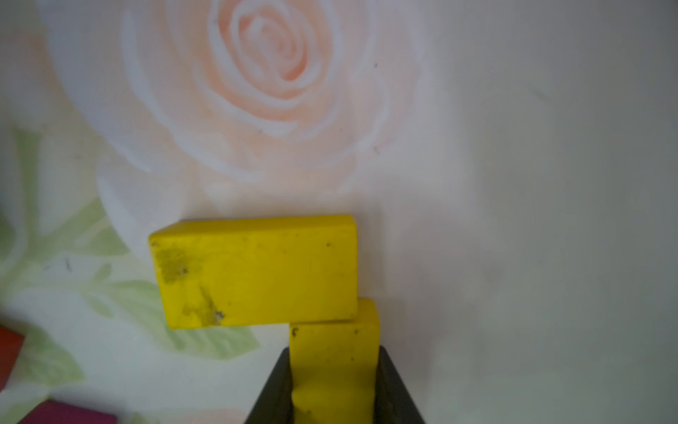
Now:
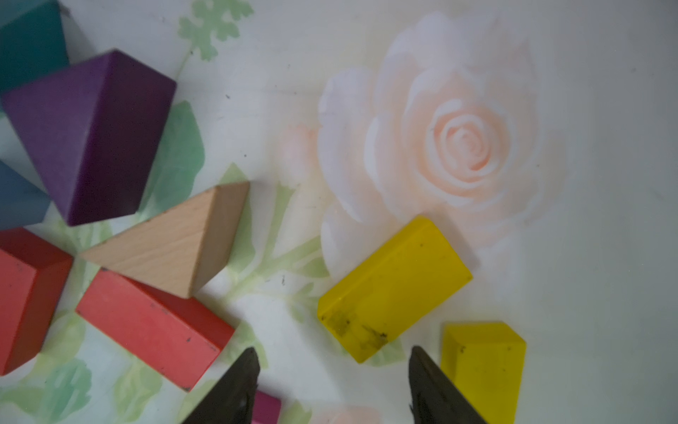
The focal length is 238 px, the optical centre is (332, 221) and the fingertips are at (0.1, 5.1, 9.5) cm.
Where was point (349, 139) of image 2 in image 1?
[98, 47]
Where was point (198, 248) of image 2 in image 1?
out of view
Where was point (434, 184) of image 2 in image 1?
[239, 106]
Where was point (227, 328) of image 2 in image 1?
[12, 337]
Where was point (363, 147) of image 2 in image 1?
[123, 59]
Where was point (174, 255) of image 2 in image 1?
out of view
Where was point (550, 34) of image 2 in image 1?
out of view
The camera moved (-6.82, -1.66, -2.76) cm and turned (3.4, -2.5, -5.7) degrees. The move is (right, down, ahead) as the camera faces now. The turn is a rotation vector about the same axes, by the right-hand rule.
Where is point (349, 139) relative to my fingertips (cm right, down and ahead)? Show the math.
Same point in image 1: (98, 47)
Lens distortion: small
Corrected for the turn = (98, 47) rotated by (-3.4, 2.5, 5.7) degrees = (143, 54)
Parallax in x = 143 - 349 = -206 px
Pixels from centre = 143 - 332 = -189 px
Depth = (focal length * move right - pixels from centre * move ahead) / parallax = (238 * (-6.82) - (-189) * (-2.76)) / (-206) = (-1623.16 - 521.64) / (-206) = -2144.8 / (-206) = 10.4 cm
Right of the camera: about 0.7 cm
Down from the camera: about -3.4 cm
Offset = (right, down, depth) - fingertips = (0.7, -3.4, 10.4) - (0.1, 5.1, 9.5) = (0.6, -8.5, 0.9) cm
Is that point where the fingertips would close? no
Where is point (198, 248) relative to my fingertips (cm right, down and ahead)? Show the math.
Same point in image 1: out of view, so can't triangulate
Estimated depth: about 8.5 cm
Right of the camera = (x - centre x) * depth / focal length = (198 - 332) * 8.5 / 238 = -4.8 cm
Down from the camera = (y - centre y) * depth / focal length = (248 - 221) * 8.5 / 238 = 1.0 cm
Offset = (right, down, depth) - fingertips = (-4.8, 1.0, 8.5) - (0.1, 5.1, 9.5) = (-4.9, -4.1, -1.0) cm
Is that point where the fingertips would close? no
